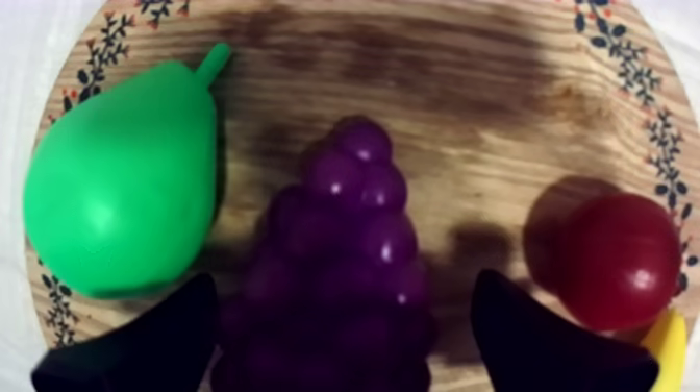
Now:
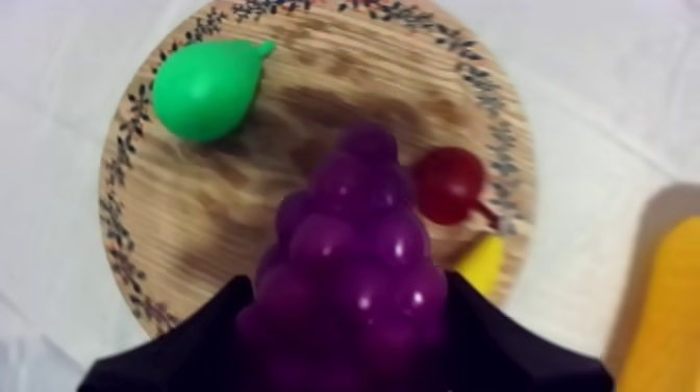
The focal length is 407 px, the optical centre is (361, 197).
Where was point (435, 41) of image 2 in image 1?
out of view
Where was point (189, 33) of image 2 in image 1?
[82, 73]
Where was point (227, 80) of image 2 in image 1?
[142, 184]
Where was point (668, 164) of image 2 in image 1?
out of view
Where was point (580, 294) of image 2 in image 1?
out of view
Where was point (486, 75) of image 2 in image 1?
[625, 31]
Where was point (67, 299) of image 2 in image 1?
out of view
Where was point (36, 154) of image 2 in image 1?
out of view
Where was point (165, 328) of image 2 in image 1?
out of view
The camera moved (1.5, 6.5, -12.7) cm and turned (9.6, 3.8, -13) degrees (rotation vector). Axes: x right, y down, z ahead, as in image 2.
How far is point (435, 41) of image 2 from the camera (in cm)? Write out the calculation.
In image 1: out of view, so can't triangulate
Depth ≈ 26.3 cm
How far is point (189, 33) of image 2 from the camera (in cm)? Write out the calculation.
In image 1: (82, 73)
Lens distortion: too large to triangulate
Depth ≈ 25.9 cm
